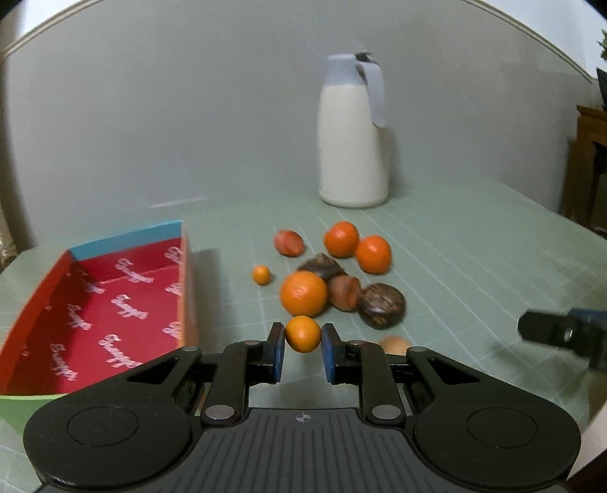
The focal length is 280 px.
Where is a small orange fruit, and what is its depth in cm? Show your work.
Location: (302, 334)
Edge pixels: (303, 316), (303, 353)
Size in pixels = 353 − 316 = 37 px
Real size ≈ 1.8 cm
Distance = focal length × real size ÷ size in pixels = 280 × 1.8 ÷ 37 = 13.6 cm
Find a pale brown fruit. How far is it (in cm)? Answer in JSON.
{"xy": [395, 344], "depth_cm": 17.7}
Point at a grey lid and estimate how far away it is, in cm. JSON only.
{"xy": [343, 71], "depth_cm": 36.8}
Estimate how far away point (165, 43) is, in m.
0.374
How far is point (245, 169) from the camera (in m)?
0.527
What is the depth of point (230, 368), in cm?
8.2
